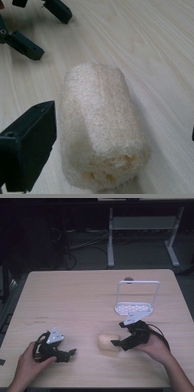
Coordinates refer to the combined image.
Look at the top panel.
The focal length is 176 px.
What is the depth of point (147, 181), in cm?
14.6
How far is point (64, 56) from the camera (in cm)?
23.8
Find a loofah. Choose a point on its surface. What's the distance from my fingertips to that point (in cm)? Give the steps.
Where the fingertips would meet: pixel (121, 107), depth ≈ 11.2 cm
Loofah: pixel (102, 129), depth ≈ 11.0 cm
Ahead = object depth − fingertip depth = 11.0 − 11.2 = -0.2 cm
Right of the fingertips ≈ -1.2 cm
Down from the fingertips ≈ 1.4 cm
Distance = √(ahead² + right² + down²) = √((-0.2)² + (-1.2)² + 1.4²) = 1.9 cm
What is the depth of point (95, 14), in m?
0.28
